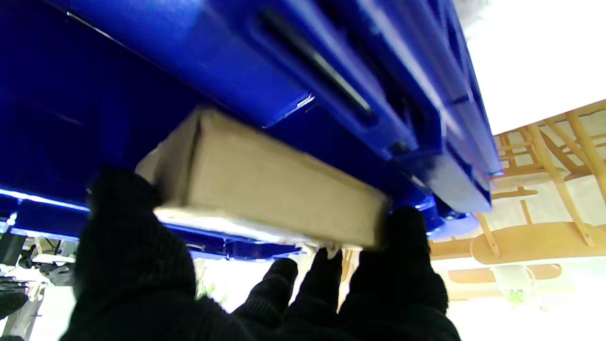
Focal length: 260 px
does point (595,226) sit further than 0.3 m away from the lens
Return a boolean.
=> True
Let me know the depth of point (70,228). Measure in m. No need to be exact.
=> Approximately 0.16 m.
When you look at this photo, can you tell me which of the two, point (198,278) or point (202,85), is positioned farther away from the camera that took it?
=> Point (198,278).
